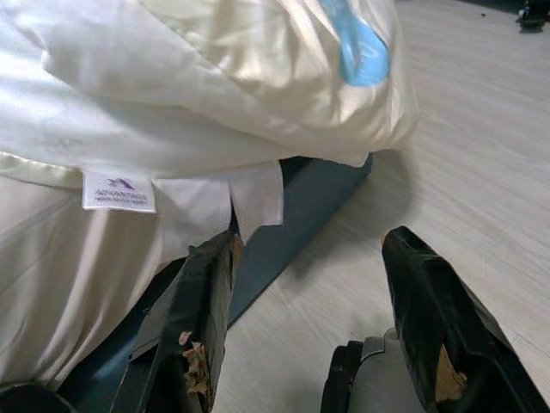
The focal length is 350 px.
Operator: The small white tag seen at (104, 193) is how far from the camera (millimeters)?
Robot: Maybe 197 mm.
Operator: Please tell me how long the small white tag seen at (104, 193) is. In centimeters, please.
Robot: I'd put the small white tag seen at (104, 193) at 3.9 cm.
